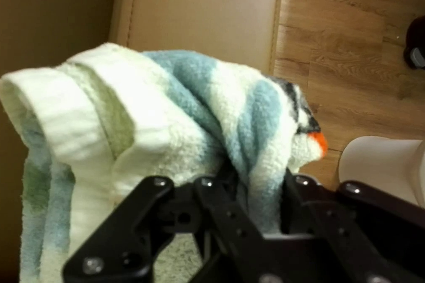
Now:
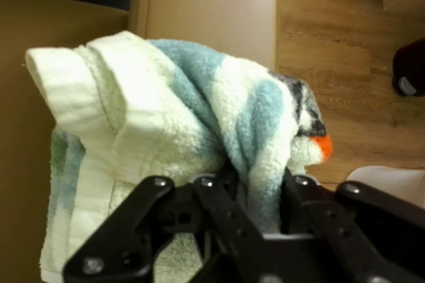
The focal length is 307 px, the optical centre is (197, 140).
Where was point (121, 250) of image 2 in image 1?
on the gripper
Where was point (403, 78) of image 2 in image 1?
[415, 50]
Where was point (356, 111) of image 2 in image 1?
[363, 80]
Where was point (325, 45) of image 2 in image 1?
[338, 8]
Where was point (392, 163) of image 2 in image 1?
[393, 135]
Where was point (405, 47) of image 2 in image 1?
[421, 18]
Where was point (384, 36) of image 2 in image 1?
[401, 4]
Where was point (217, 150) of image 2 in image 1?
moved
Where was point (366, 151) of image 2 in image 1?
[369, 121]
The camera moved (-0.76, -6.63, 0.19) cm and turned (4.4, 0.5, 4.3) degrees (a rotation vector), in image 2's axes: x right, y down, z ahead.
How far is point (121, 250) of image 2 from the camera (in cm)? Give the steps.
In image 1: it moves with the camera, so can't triangulate
Depth ≈ 9.0 cm
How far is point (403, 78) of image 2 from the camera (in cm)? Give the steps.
In image 1: (415, 50)
Lens distortion: small
With the camera's turn undone = (415, 50) rotated by (-4.4, -0.5, -4.3) degrees = (400, 60)
Parallax in y = 60 − 78 = -18 px
Pixels from centre = 60 − 140 = -80 px
Depth = (focal length × move down − pixels from centre × move ahead) ÷ parallax = (307 × (-6.63) − (-80) × 0.19) ÷ (-18) = (-2035.41 − (-15.2)) ÷ (-18) = -2020.21 ÷ (-18) = 112.2 cm
